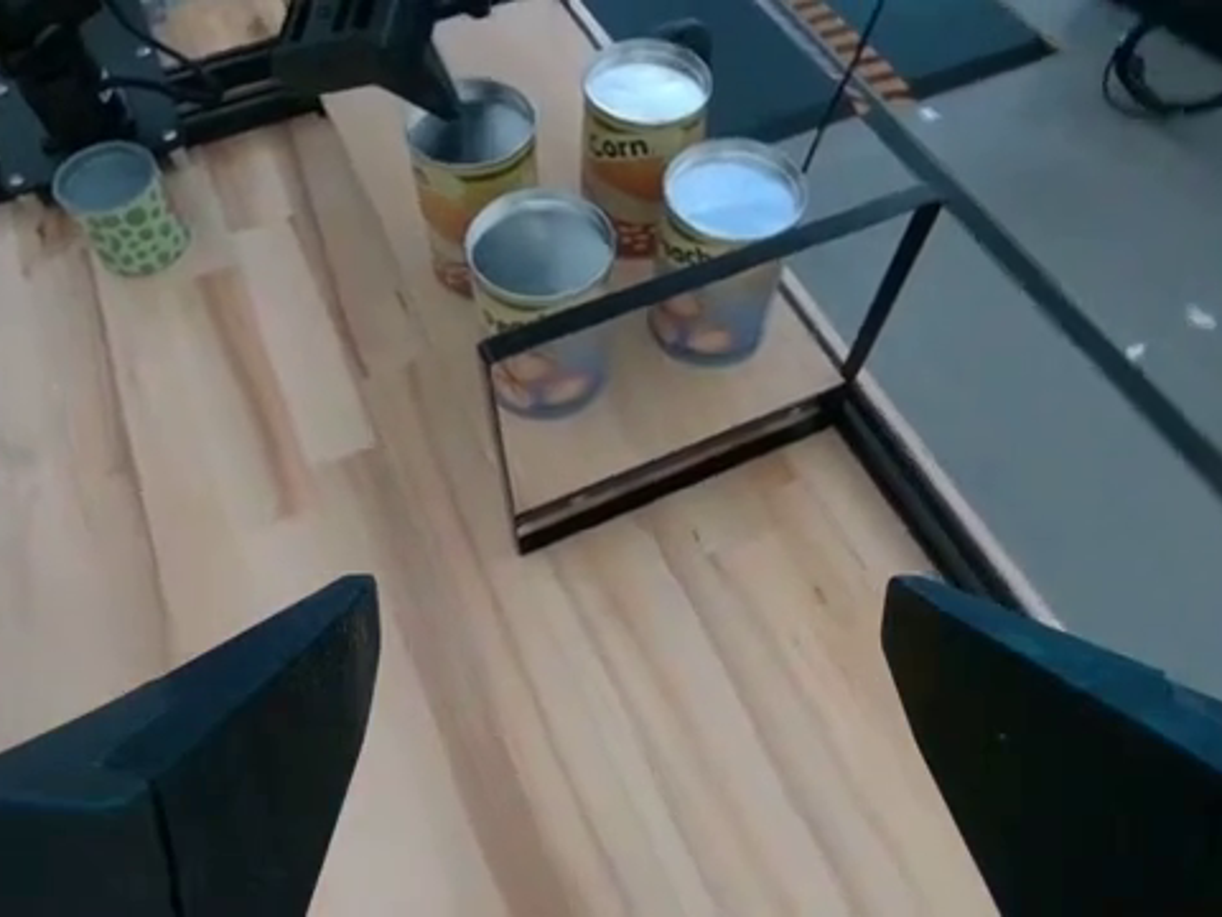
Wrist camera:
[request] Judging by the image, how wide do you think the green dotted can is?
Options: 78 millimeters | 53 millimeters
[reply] 53 millimeters
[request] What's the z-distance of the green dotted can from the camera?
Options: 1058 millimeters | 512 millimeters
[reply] 512 millimeters
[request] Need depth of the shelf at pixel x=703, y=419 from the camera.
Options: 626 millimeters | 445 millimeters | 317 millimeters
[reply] 445 millimeters
